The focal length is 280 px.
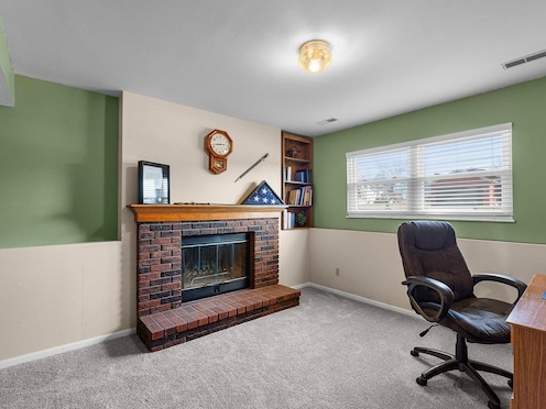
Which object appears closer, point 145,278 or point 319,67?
point 319,67

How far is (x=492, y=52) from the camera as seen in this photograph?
2.07 metres

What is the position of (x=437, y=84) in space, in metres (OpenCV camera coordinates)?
(1.52, -1.11, 2.61)

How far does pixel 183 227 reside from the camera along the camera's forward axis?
3124 millimetres

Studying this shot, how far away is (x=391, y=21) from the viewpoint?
1735mm

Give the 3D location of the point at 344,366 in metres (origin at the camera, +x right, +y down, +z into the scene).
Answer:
(0.56, 1.27, 2.21)

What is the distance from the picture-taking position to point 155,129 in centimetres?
304

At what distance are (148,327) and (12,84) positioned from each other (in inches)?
91.9

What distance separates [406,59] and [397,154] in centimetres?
154

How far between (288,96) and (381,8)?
1.39 meters

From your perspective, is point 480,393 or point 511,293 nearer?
point 480,393

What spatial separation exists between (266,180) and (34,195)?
251 centimetres

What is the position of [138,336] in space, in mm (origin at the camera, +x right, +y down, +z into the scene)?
(-1308, 1291, 2789)

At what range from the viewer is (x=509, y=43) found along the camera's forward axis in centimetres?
195

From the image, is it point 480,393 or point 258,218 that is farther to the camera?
point 258,218

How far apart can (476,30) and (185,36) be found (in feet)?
6.25

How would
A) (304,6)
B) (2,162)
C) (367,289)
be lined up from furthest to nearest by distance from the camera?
(367,289) → (2,162) → (304,6)

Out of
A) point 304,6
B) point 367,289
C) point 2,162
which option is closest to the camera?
point 304,6

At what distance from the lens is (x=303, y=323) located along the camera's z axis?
9.89 ft

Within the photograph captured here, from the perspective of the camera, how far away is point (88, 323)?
2.63 m

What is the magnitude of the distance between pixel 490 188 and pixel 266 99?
2.43m

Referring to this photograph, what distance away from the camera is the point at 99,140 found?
2.90 m

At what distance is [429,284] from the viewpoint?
1.91 m
